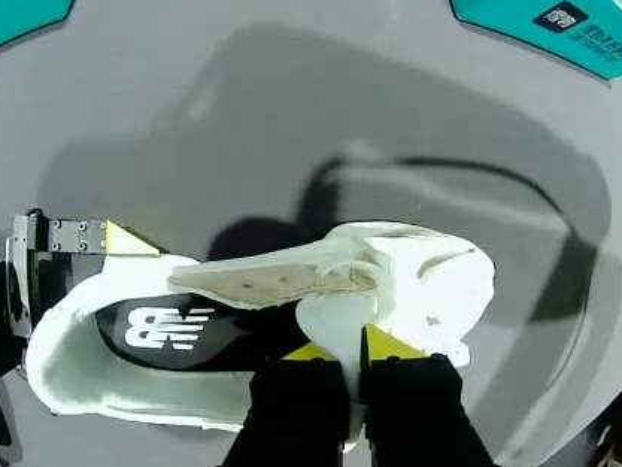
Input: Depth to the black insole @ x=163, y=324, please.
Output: 16.9 centimeters
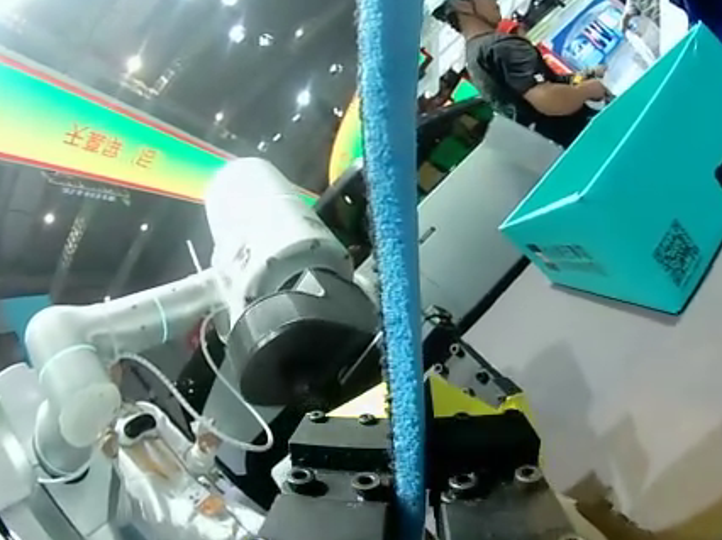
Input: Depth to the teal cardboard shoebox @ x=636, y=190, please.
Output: 21.2 centimeters
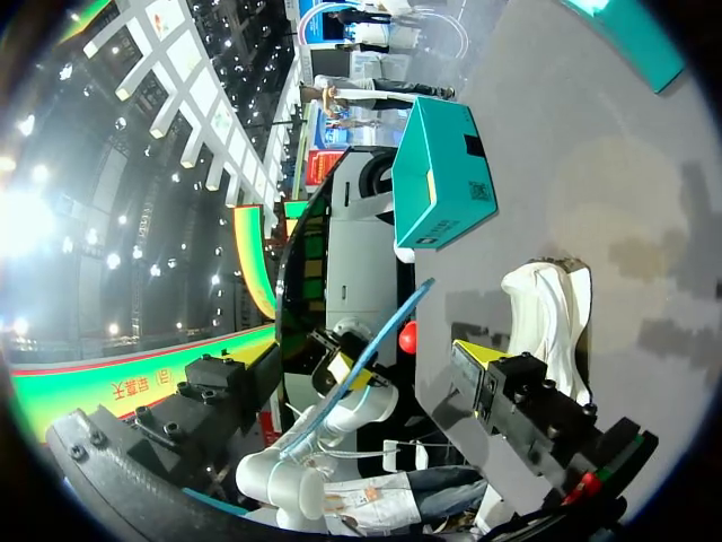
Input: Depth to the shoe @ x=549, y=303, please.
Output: 20.1 centimeters
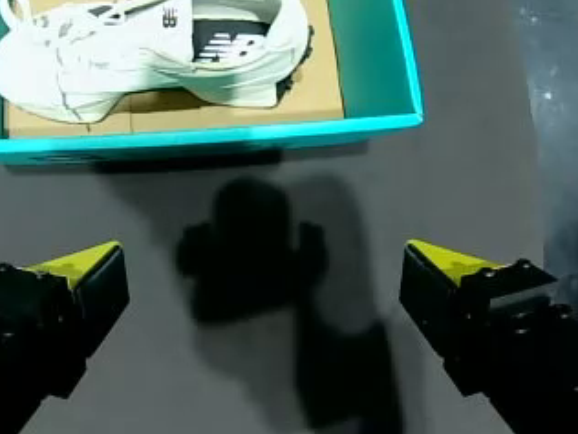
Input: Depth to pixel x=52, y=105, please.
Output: 27.0 centimeters
